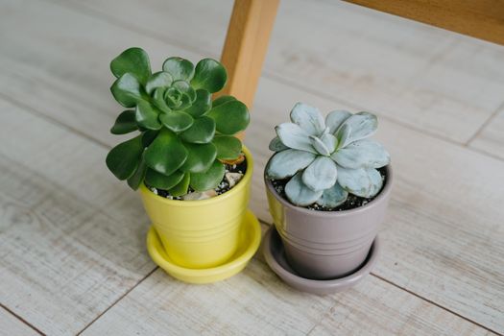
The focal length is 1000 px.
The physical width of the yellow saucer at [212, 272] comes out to 81 mm.
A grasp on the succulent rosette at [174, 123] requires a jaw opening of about 98 mm.
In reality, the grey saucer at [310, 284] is 77 mm wide.
